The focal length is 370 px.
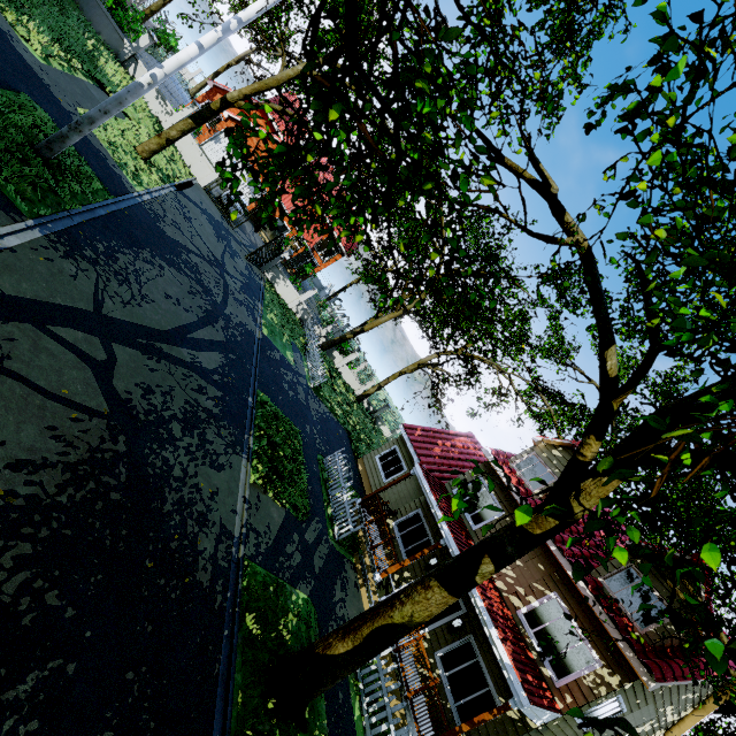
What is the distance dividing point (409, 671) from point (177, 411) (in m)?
10.4

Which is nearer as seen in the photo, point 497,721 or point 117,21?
point 497,721

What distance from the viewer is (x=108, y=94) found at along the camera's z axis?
620 inches

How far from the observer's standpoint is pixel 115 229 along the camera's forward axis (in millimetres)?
10391

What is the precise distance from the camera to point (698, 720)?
41.3 ft

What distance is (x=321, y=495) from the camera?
538 inches

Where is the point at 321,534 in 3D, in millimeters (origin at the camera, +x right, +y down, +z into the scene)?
(-1502, 5359, 11867)

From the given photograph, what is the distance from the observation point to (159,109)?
2084 cm

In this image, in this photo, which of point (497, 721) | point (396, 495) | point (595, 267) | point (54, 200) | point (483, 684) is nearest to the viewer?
point (595, 267)

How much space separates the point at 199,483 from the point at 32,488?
10.9 ft

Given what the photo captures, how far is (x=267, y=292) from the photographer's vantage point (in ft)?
80.0

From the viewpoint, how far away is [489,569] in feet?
22.6

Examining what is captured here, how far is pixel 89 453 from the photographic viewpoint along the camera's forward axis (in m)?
5.84

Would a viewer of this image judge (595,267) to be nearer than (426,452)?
Yes

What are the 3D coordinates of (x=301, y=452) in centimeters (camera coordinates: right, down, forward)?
(-248, 317, 1381)

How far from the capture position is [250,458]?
34.2 feet

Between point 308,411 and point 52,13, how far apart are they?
1865cm

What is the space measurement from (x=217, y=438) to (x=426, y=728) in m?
9.06

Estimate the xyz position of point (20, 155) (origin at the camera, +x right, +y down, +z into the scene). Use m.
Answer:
(-7.62, -4.65, 8.06)

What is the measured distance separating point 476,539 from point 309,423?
845 centimetres

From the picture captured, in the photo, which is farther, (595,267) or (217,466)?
(217,466)

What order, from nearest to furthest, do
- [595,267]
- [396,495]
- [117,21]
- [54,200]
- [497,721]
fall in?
[595,267]
[54,200]
[497,721]
[396,495]
[117,21]

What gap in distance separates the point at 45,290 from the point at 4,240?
102 cm
